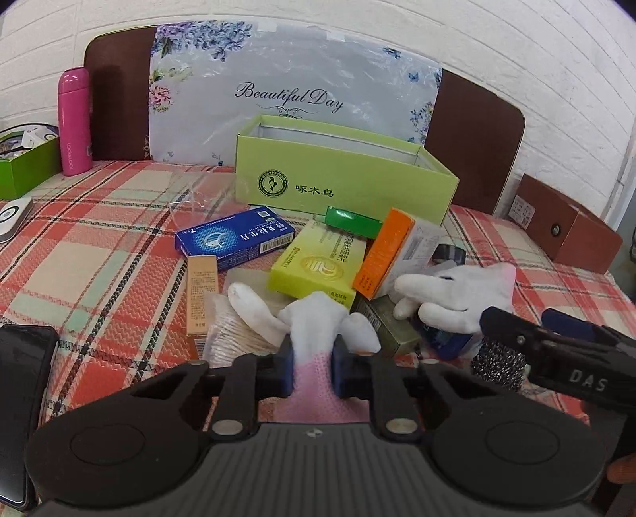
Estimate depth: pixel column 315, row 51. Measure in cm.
36.4 cm.

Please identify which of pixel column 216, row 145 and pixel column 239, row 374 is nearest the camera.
Pixel column 239, row 374.

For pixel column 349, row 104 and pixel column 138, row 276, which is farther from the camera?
Pixel column 349, row 104.

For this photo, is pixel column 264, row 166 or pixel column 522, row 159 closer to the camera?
Pixel column 264, row 166.

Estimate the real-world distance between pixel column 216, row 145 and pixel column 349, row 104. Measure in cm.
23.3 cm.

